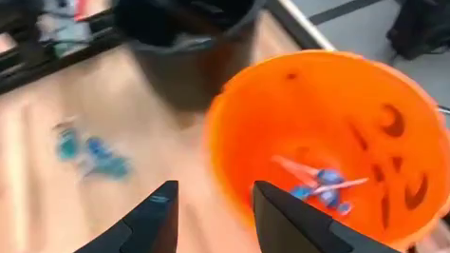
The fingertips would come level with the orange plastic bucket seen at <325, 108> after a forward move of 0.22 meters.
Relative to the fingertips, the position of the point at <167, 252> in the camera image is lower.
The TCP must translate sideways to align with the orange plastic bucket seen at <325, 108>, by 0.13 meters right.
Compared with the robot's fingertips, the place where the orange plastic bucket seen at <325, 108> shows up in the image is higher.
